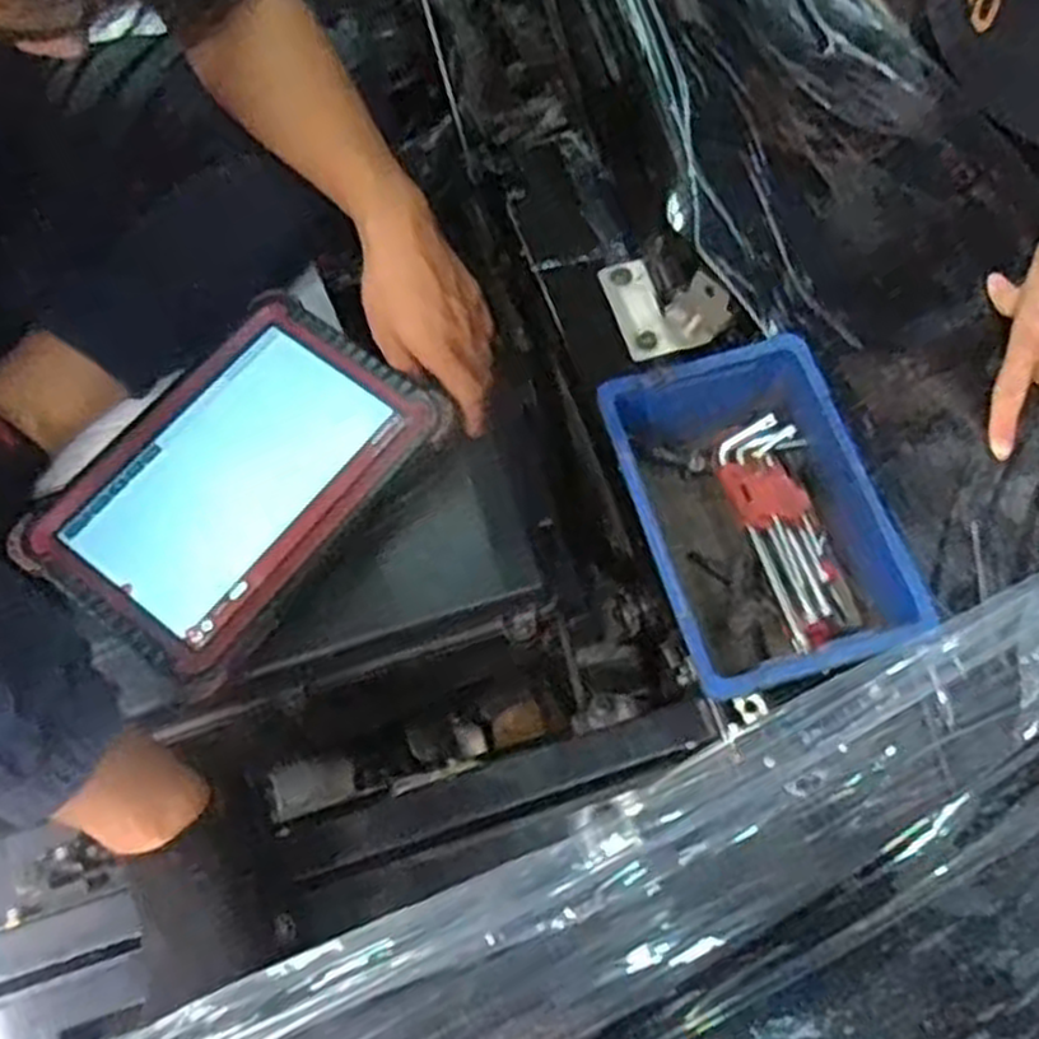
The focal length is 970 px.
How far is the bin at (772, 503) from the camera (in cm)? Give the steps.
Opposite edges: (711, 355), (830, 671)
Physical span ≈ 23.8 cm
Apparent span = sqrt((830 - 711)^2 + (671 - 355)^2) = 338 px
Distance from the camera = focal length * physical span / apparent span = 970 * 23.8 / 338 = 68.3 cm
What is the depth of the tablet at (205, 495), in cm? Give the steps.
Opposite edges: (353, 341), (104, 622)
Physical span ≈ 27.0 cm
Apparent span = sqrt((353 - 104)^2 + (622 - 341)^2) = 375 px
Distance from the camera = focal length * physical span / apparent span = 970 * 27.0 / 375 = 69.8 cm
